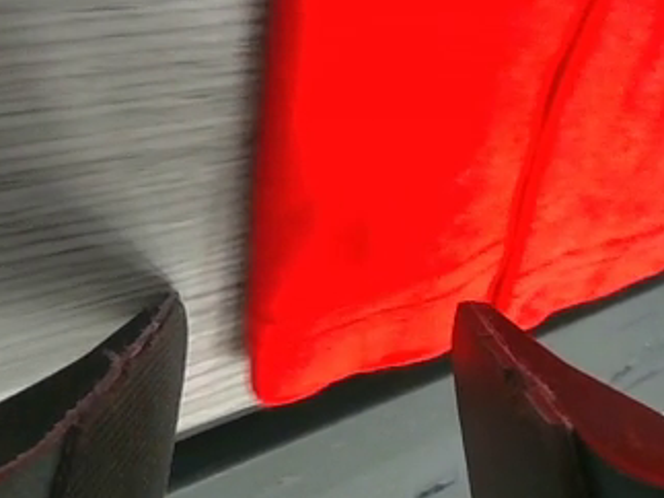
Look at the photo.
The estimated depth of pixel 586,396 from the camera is 3.8 inches.
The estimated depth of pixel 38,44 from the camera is 4.1 inches.
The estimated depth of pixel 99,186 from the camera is 4.8 inches.
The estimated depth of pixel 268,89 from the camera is 5.1 inches.
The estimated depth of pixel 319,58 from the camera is 5.0 inches.
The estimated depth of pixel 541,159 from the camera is 7.1 inches.
